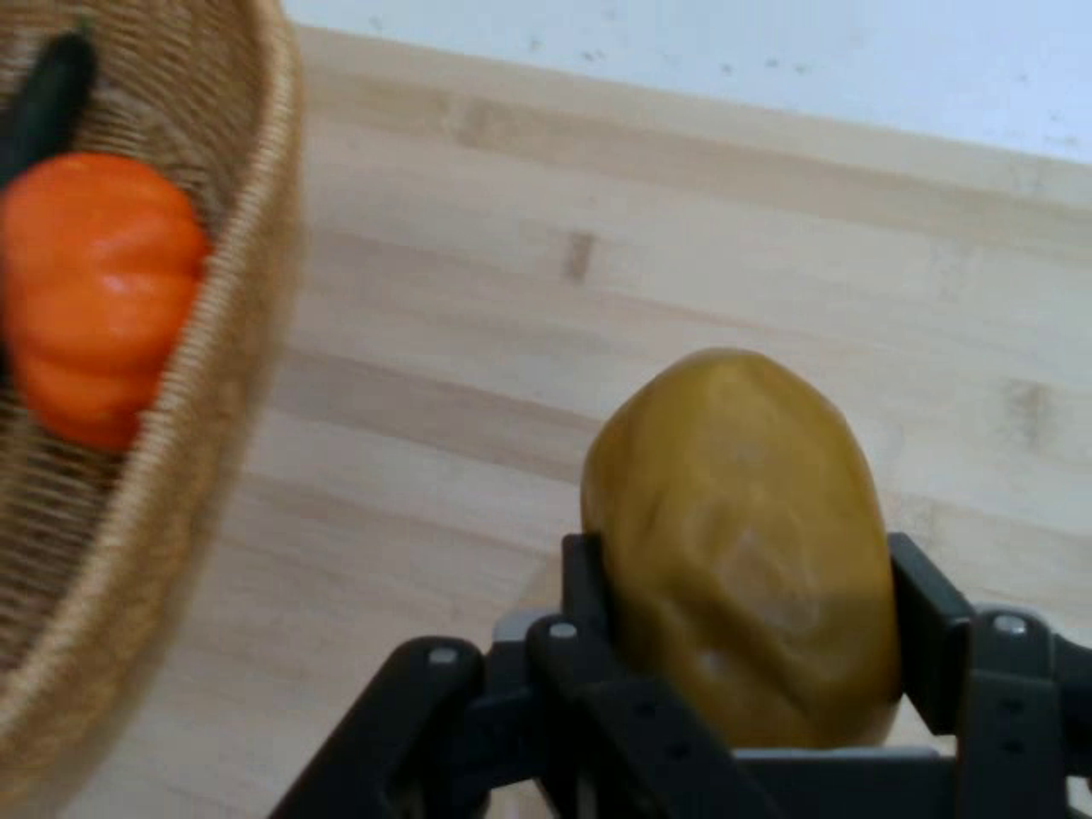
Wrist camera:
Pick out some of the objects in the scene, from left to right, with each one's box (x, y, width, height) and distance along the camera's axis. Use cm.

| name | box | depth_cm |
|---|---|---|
| woven wicker basket | [0, 0, 300, 805] | 27.1 |
| orange pumpkin | [0, 154, 210, 298] | 27.4 |
| dark green cucumber | [0, 29, 97, 162] | 36.3 |

